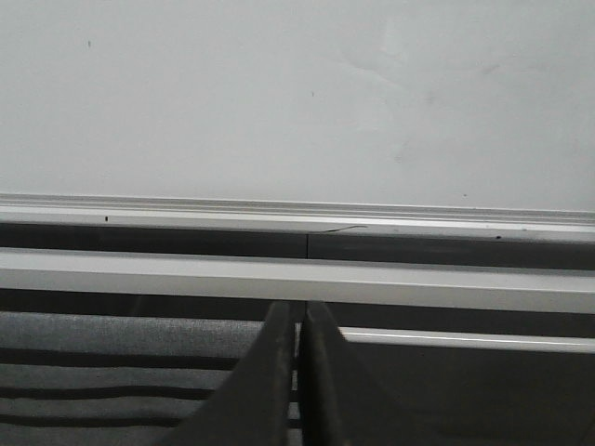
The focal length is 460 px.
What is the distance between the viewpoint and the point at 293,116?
8.74 inches

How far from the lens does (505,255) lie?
0.883ft

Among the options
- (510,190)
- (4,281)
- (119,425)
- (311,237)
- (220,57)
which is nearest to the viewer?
(220,57)

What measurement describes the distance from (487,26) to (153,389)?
1.073 ft

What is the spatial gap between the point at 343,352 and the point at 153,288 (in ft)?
0.74

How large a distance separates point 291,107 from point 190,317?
0.17 metres

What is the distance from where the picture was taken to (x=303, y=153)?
0.764 ft

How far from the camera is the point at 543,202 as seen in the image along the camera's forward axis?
0.798 feet

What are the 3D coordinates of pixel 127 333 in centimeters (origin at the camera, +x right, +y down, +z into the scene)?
(-11.7, 8.9, 31.8)

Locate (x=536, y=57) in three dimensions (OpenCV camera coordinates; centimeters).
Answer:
(10.4, -6.4, 20.1)

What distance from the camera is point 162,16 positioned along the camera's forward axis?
0.654ft

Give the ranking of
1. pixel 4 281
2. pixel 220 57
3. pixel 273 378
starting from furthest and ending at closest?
pixel 4 281
pixel 220 57
pixel 273 378

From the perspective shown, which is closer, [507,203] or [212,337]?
[507,203]

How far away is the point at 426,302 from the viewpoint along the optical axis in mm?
289

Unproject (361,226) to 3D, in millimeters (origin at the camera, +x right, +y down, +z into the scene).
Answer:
(35, 12, 256)

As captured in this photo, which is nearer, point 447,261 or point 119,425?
point 447,261

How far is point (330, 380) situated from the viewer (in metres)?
0.08

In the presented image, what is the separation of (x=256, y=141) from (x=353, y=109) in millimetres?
51

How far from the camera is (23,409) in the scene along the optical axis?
37.1cm

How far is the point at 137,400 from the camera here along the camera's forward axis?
361 millimetres

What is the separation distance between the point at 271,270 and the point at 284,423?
0.22 metres

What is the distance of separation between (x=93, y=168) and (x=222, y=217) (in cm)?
7.2
